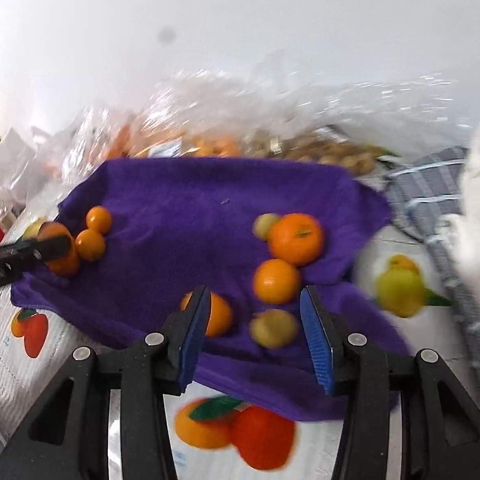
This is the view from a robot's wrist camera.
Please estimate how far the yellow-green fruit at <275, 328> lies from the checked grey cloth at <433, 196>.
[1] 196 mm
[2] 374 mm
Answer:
[1] 196 mm
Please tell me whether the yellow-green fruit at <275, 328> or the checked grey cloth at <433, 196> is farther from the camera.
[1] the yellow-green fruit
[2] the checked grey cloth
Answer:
[2] the checked grey cloth
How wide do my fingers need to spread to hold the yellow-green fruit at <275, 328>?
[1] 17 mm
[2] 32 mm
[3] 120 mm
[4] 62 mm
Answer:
[2] 32 mm
